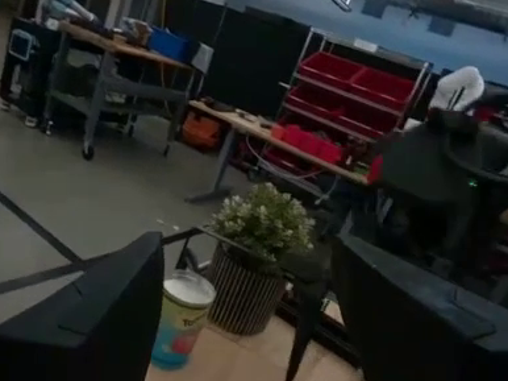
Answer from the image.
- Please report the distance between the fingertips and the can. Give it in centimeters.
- 40.4 centimetres
